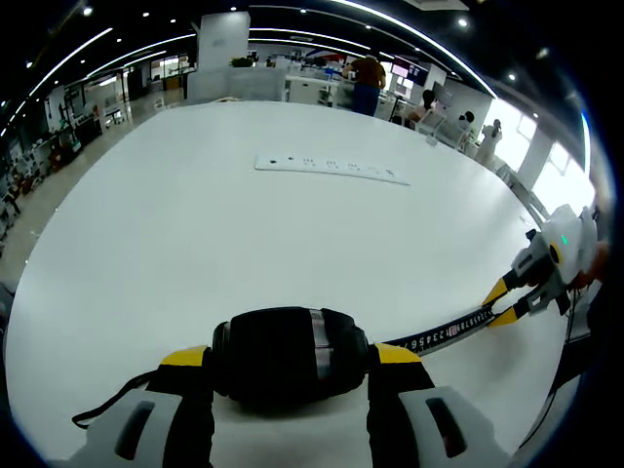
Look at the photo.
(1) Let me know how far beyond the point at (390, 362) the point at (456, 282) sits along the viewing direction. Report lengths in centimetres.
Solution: Close to 14.5 centimetres.
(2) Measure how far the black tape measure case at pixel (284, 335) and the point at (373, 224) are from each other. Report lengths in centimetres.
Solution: The distance is about 22.2 centimetres.
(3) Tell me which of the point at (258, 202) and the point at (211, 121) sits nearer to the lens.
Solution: The point at (258, 202) is in front.
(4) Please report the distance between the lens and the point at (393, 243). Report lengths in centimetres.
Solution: It's 24.6 centimetres away.
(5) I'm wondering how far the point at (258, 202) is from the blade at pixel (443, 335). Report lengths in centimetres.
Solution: ~26.7 centimetres
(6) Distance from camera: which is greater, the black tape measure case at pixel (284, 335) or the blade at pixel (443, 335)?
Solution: The blade.
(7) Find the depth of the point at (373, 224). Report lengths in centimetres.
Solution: Looks like 26.2 centimetres.
